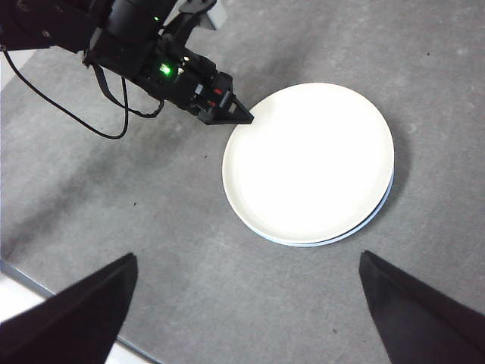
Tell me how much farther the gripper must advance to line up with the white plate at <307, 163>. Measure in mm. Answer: 308 millimeters
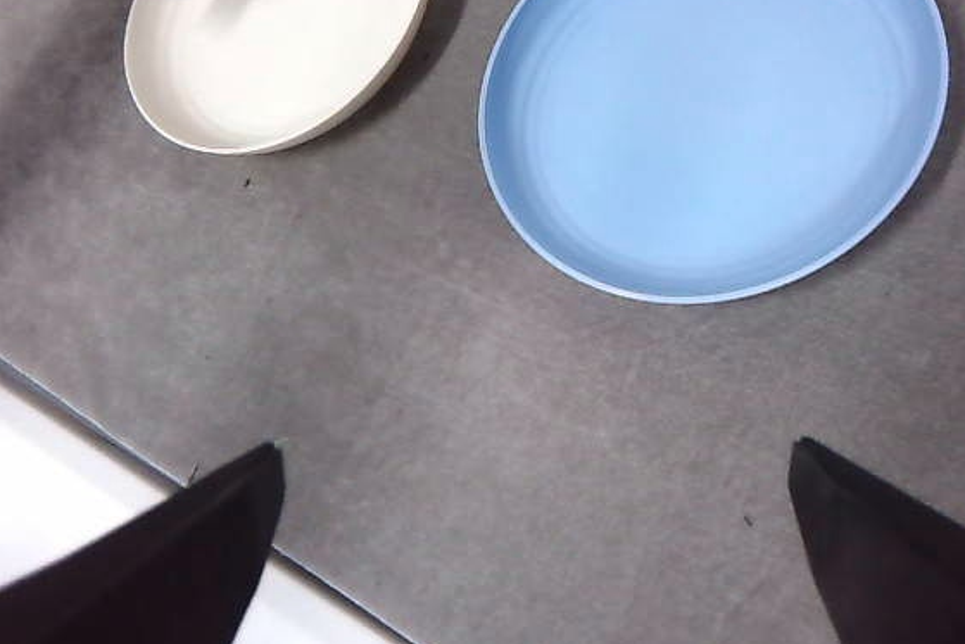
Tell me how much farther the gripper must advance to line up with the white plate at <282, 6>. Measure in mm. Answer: 387 millimeters
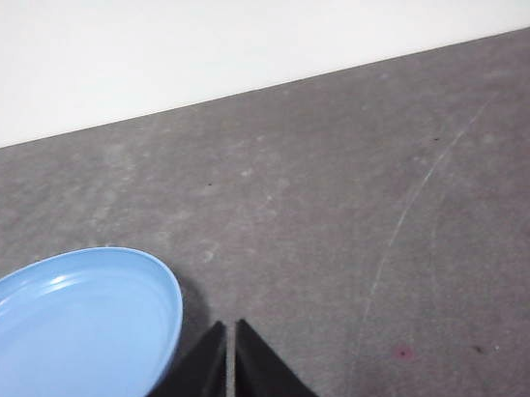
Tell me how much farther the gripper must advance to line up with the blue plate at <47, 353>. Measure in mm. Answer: 149 millimeters
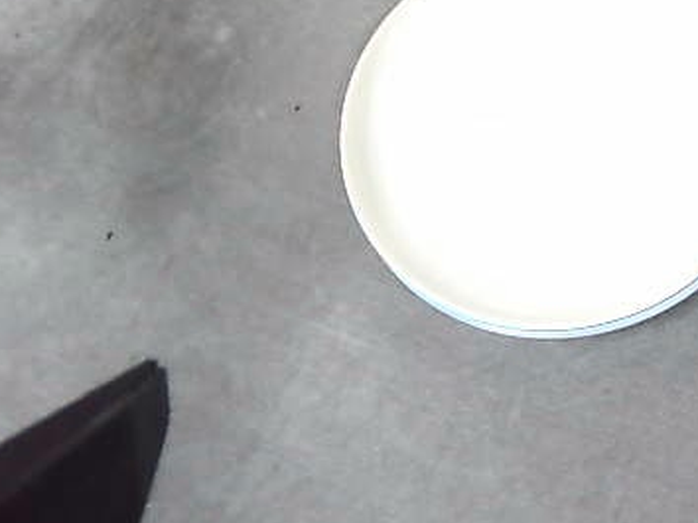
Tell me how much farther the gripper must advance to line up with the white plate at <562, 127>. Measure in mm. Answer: 319 millimeters
